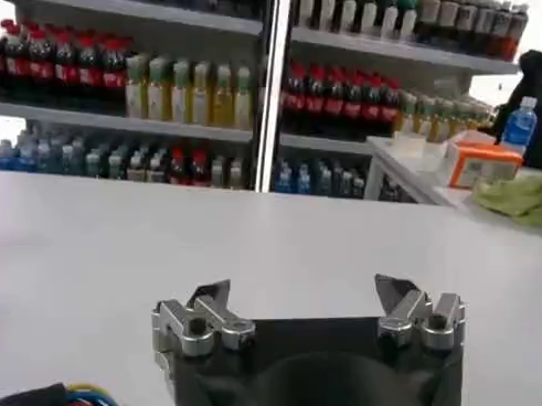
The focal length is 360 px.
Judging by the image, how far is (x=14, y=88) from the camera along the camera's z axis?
121.3 centimetres

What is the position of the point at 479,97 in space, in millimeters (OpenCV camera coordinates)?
(924, -466, 1534)

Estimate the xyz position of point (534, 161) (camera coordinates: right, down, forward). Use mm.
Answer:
(814, -128, 1052)

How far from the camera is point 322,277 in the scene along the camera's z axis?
39.4 cm

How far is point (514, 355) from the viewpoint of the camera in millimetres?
312

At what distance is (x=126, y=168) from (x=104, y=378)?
118.6 centimetres

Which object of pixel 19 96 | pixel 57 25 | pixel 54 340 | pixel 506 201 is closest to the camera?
pixel 54 340

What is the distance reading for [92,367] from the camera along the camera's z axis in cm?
25.7

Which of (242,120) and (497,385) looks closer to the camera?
(497,385)

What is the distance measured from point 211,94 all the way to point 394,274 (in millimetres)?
1013

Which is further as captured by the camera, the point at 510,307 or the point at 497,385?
the point at 510,307

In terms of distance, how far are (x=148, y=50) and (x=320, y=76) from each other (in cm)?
70.8

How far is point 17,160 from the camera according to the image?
4.180 feet

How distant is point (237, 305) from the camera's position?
0.33 metres

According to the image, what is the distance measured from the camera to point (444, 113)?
133.5 cm

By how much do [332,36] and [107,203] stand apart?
98.8 cm

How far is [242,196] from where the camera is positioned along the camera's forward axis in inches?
22.10

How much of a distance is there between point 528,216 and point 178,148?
3.663ft

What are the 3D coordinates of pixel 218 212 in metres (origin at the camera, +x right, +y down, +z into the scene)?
(-0.072, 0.013, 0.502)

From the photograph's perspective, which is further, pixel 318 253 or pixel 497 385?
pixel 318 253

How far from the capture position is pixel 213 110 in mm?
1269

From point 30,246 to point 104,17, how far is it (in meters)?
1.32

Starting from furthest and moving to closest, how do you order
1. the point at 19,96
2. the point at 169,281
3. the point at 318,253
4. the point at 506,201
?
1. the point at 19,96
2. the point at 506,201
3. the point at 318,253
4. the point at 169,281
